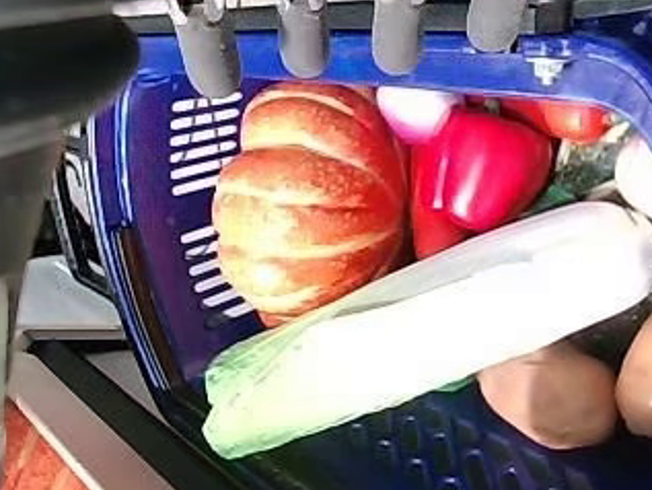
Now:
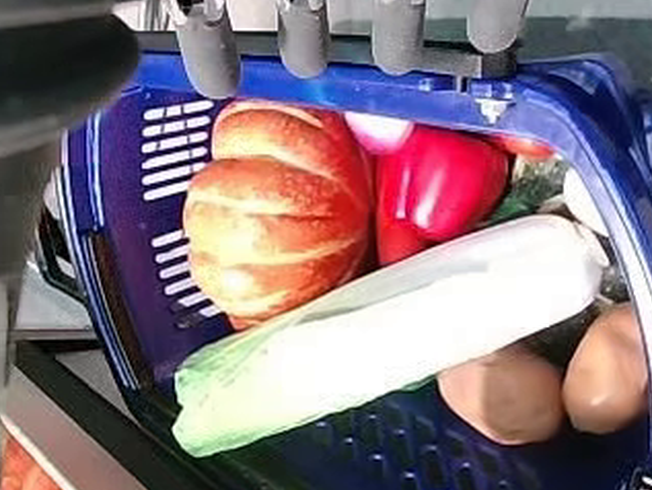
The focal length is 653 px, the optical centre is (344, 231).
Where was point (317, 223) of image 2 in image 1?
[350, 215]
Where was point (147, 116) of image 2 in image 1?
[174, 108]
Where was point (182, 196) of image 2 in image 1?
[210, 190]
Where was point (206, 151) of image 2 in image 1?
[235, 143]
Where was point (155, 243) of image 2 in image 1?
[184, 240]
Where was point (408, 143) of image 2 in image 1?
[444, 129]
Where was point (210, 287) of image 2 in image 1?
[241, 282]
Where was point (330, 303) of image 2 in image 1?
[364, 297]
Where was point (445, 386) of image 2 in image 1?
[486, 386]
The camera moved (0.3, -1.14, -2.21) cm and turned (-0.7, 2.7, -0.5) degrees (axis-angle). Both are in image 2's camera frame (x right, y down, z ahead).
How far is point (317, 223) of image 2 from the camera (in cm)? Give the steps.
Match in image 1: (350, 215)
Lens distortion: small
Corrected for the turn = (350, 215) rotated by (0.7, -2.7, 0.5) degrees = (319, 207)
Disparity in y = 207 - 223 = -16 px
Pixels from centre = 207 - 231 = -24 px
Depth = (focal length * move down - pixels from centre * move ahead) / disparity = (653 * (-1.14) - (-24) * (-2.21)) / (-16) = (-744.42 - 53.04) / (-16) = -797.46 / (-16) = 49.8 cm
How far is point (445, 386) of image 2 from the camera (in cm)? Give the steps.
Match in image 1: (486, 386)
Lens distortion: small
Corrected for the turn = (486, 386) rotated by (0.7, -2.7, 0.5) degrees = (452, 377)
Disparity in y = 377 - 386 = -9 px, too small to triangulate
Depth ~ 50.0 cm
